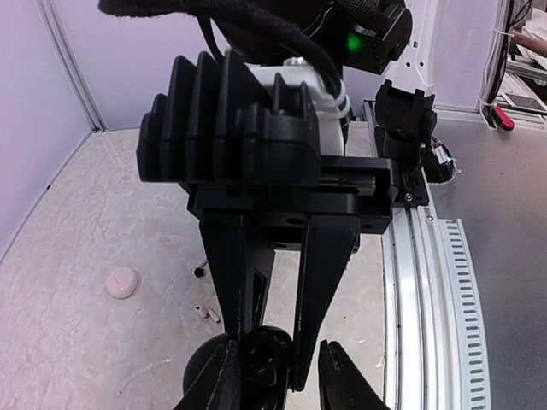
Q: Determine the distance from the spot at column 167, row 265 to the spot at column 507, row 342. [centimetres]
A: 46.4 centimetres
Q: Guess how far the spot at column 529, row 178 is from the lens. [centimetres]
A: 42.2 centimetres
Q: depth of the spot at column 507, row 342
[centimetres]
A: 26.2 centimetres
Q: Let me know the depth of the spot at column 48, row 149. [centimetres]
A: 60.4 centimetres
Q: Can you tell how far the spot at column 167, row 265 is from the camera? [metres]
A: 0.406 metres
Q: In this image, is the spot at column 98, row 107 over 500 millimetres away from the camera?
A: yep
